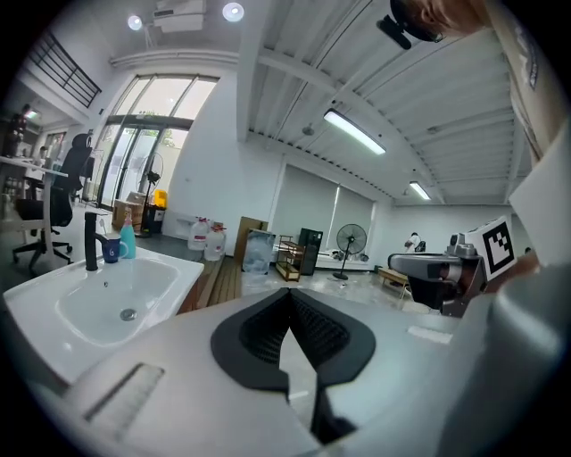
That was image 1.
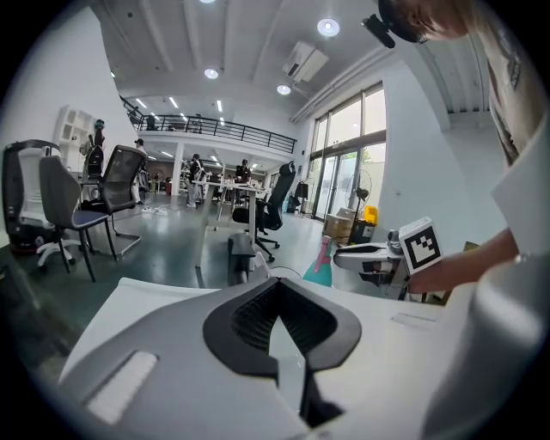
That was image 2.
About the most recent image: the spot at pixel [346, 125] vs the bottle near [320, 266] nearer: the bottle near [320, 266]
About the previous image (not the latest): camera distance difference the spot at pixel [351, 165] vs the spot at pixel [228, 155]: 0.58 m
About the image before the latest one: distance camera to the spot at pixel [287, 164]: 3.07 m
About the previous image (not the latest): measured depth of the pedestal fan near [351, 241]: 3.25 m
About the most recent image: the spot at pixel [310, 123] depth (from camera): 4.59 m
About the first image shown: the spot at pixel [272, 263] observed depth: 3.04 m
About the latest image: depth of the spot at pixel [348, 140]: 3.12 m
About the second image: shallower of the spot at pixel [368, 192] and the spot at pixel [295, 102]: the spot at pixel [368, 192]
